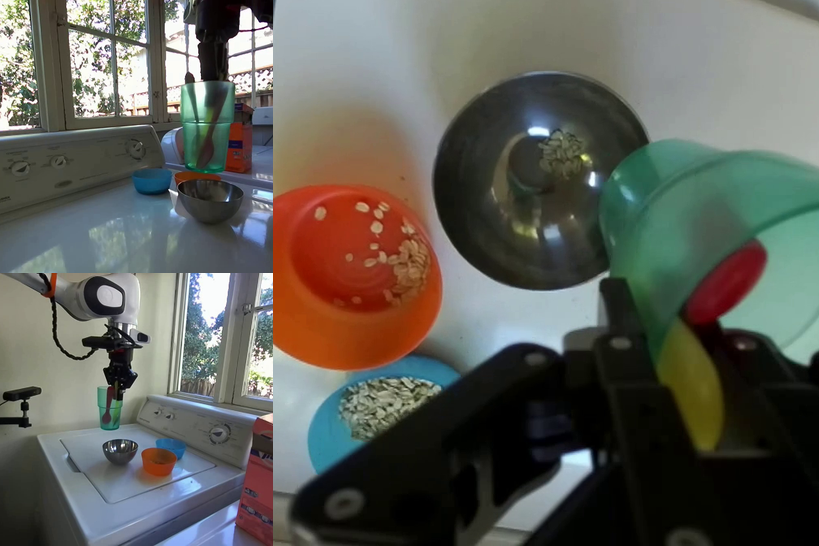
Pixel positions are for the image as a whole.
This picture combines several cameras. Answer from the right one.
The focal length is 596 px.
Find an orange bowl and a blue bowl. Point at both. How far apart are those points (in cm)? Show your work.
Orange bowl: pixel (325, 330), depth ~ 38.8 cm
Blue bowl: pixel (328, 432), depth ~ 41.1 cm
Gap across the image ~ 7.4 cm
Depth gap = 41.1 - 38.8 = 2.3 cm
Total distance = sqrt(gap across the image**2 + depth gap**2) = sqrt(7.4**2 + 2.3**2) = 7.7 cm
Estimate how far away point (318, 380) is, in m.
0.427
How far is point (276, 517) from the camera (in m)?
0.475
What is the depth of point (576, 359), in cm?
12.9
